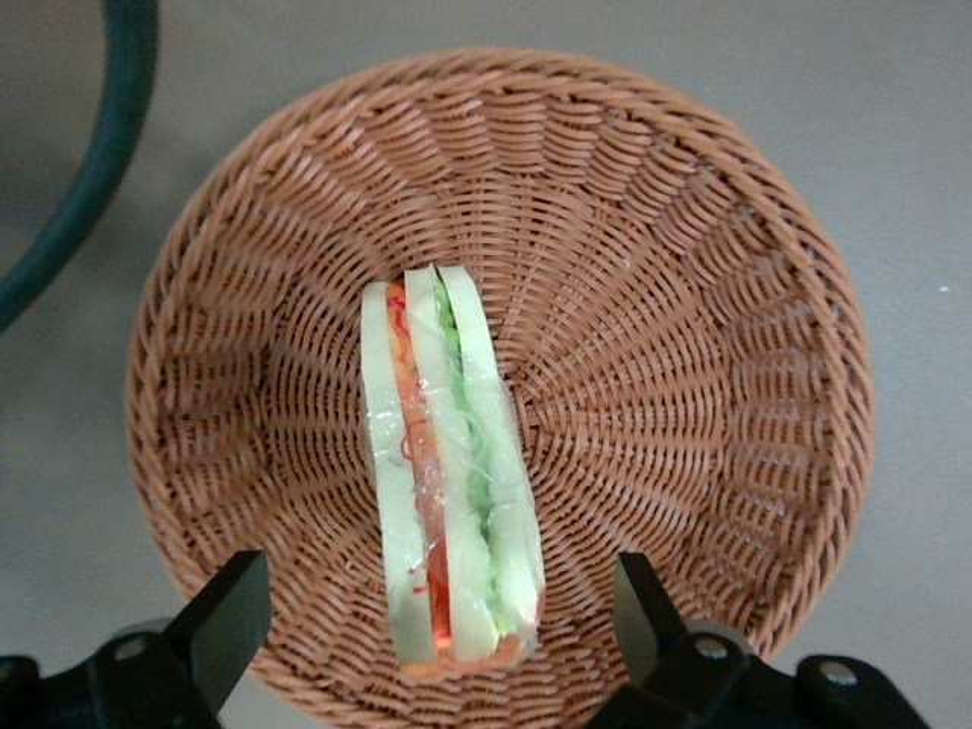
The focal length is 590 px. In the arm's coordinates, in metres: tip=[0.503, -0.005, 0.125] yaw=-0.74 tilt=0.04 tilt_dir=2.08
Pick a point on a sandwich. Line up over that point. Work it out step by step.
Sandwich: at (450, 479)
Going straight down, the gripper lands at: (452, 536)
Gap right in the image ≈ -0.002 m
Gap up in the image ≈ 0.014 m
Image right, in the arm's axes = (cos(yaw), sin(yaw)) = (cos(-0.74), sin(-0.74)) = (0.738, -0.674)
Image up, in the arm's axes = (-sin(yaw), cos(yaw)) = (0.674, 0.738)
Move = gap right × image right + gap up × image up = -0.002 × (0.738, -0.674) + 0.014 × (0.674, 0.738) = (0.008, 0.012) m
New position = tip + move = (0.503, -0.005) + (0.008, 0.012) = (0.511, 0.007) m
Distance to move = √(0.008² + 0.012²) = 0.014 m
Lined up before moving (within 0.02 m)? 0.014 < 0.02, so yes
